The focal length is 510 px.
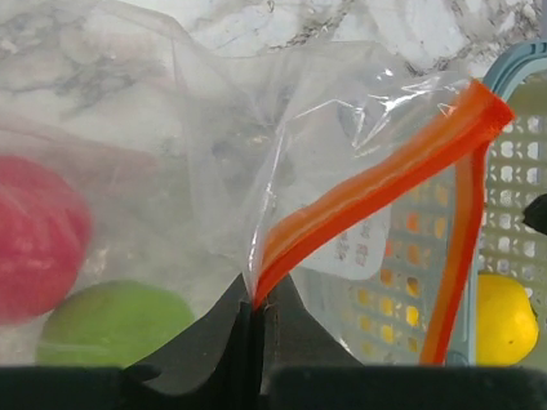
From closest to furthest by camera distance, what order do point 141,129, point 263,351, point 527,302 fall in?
point 263,351, point 141,129, point 527,302

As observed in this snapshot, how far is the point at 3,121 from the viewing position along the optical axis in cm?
27.5

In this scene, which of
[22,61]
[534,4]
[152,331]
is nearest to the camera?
[152,331]

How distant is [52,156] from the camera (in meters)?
0.29

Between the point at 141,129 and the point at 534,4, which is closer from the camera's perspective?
the point at 141,129

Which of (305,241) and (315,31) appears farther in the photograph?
(315,31)

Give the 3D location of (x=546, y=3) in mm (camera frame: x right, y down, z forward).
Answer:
(373, -276, 680)

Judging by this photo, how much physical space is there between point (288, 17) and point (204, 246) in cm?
18.6

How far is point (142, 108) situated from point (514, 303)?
1.039 ft

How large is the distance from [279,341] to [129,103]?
10.32 inches

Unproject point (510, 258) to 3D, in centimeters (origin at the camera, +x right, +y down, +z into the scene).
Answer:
(21.7, 4.9, 45.5)

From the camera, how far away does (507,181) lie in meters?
0.44

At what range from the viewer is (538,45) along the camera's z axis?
0.952 feet

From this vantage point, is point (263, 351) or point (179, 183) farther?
point (179, 183)

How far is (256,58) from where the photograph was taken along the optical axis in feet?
1.23

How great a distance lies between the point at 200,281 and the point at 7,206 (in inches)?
6.19

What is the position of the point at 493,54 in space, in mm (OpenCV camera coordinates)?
(258, -176, 586)

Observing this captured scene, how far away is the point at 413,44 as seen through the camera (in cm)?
48.8

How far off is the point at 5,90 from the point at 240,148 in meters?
0.15

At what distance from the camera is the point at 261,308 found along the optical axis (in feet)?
0.35

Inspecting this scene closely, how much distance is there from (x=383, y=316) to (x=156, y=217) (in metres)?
0.17

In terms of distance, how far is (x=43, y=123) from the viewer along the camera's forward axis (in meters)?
0.29

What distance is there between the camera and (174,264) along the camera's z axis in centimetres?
34.3
